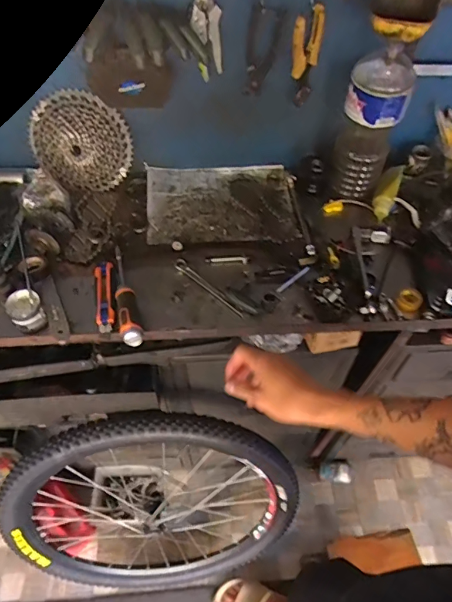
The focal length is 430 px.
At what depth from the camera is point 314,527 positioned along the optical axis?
1.38m

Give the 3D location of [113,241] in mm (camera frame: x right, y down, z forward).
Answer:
(-216, -115, 835)

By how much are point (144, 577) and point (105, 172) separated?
3.707ft

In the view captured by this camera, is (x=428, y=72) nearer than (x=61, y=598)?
Yes

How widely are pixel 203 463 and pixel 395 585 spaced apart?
103.7 cm

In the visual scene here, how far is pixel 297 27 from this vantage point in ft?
2.21

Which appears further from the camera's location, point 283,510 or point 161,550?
point 161,550

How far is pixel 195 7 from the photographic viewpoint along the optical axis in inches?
26.34

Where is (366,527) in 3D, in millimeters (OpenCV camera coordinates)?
(460, 743, 1428)

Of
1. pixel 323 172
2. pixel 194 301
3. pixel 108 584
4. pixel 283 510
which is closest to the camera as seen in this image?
pixel 194 301

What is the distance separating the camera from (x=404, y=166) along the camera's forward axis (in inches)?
35.11

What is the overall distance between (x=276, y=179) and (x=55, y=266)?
0.49 m

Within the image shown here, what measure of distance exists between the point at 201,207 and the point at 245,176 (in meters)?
0.13

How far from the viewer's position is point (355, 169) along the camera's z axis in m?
0.84

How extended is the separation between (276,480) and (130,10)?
95.8cm

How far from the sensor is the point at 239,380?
0.59 metres

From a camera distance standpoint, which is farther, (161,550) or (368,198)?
(161,550)

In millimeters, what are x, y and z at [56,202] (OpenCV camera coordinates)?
(-322, -188, 826)

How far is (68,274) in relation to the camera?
796 mm

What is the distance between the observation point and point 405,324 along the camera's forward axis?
73.8cm

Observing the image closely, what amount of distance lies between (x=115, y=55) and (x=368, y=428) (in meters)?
0.67

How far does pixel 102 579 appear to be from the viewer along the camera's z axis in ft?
3.92

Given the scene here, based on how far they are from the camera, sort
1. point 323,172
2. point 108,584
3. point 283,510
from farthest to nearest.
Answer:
point 108,584
point 283,510
point 323,172
